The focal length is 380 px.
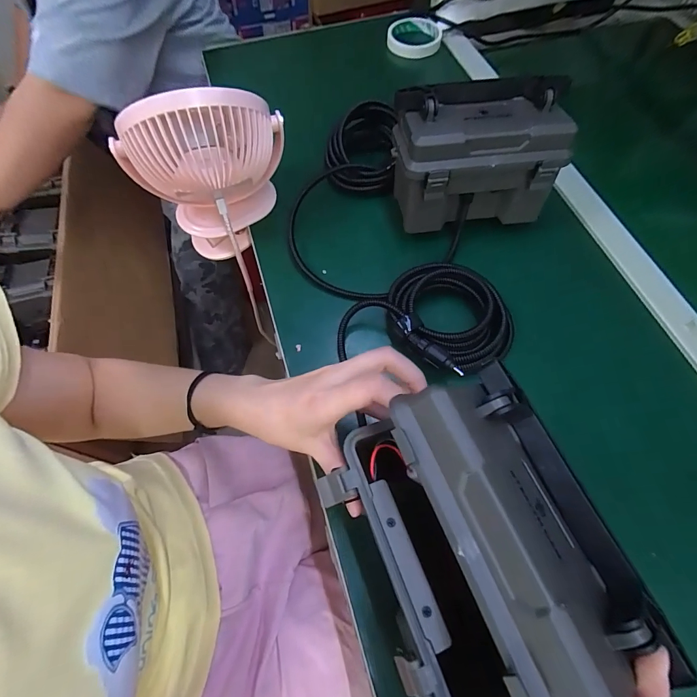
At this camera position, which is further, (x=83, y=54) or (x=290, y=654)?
(x=83, y=54)

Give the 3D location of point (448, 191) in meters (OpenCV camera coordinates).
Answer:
(0.106, -0.166, 0.400)

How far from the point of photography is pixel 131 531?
0.240 metres

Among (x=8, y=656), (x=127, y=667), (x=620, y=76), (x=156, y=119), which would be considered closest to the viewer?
(x=8, y=656)

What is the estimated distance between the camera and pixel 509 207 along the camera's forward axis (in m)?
0.430

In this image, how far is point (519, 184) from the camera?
1.314 feet

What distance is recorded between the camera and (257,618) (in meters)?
0.383

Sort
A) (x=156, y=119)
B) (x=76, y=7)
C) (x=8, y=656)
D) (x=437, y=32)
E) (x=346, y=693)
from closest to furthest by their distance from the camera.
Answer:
(x=8, y=656), (x=156, y=119), (x=346, y=693), (x=76, y=7), (x=437, y=32)

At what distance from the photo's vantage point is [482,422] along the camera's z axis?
226 mm

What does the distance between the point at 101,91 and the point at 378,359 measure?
56.6cm

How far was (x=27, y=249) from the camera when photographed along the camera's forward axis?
2.482 ft

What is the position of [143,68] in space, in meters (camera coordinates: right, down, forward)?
(-0.292, -0.398, 0.535)

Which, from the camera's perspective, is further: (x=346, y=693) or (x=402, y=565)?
(x=346, y=693)

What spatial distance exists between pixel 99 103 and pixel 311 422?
57.6 centimetres

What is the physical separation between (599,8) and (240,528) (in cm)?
113.6

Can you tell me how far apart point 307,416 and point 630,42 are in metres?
1.008

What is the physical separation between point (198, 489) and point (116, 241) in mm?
598

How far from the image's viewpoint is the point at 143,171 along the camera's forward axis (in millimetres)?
385

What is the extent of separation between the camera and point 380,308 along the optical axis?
1.286 feet

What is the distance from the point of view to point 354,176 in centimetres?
47.3

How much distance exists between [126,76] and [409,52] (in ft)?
1.433

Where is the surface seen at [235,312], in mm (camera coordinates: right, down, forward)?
(-276, -88, 915)
